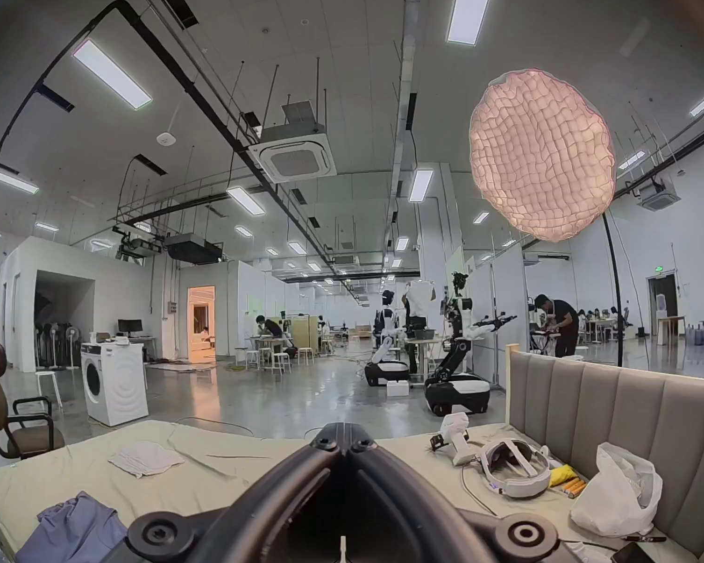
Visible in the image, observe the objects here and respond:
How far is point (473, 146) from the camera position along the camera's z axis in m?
1.262

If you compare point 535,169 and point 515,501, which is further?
point 535,169

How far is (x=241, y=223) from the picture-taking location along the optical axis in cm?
862.2

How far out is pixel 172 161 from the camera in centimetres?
527.9

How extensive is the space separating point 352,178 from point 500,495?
24.818ft

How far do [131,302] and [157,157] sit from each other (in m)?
4.149

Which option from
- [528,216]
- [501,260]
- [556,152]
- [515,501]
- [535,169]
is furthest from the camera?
[501,260]

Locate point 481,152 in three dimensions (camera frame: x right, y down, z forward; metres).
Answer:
(0.699, -0.717, 1.241)

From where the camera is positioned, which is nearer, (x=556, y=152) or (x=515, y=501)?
(x=515, y=501)

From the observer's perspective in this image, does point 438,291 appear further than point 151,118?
Yes

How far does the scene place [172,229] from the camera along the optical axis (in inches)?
276.40

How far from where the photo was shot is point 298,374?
5202 millimetres

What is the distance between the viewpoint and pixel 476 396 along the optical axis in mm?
2362

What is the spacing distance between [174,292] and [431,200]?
7963 millimetres

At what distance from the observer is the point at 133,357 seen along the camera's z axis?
209.3 cm

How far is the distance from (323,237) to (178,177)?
5412 mm

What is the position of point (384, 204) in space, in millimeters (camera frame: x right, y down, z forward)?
(1057, -2548, 8512)

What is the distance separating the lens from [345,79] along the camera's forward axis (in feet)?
12.800

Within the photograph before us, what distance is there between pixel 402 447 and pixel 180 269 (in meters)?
8.681

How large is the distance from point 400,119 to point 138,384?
202.45 inches

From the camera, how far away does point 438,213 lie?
653.3 cm

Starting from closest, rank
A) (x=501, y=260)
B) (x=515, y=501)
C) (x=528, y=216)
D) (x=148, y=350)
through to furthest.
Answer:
(x=515, y=501) → (x=528, y=216) → (x=501, y=260) → (x=148, y=350)

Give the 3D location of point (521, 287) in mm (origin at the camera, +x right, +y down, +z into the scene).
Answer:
(1810, 19, 2474)
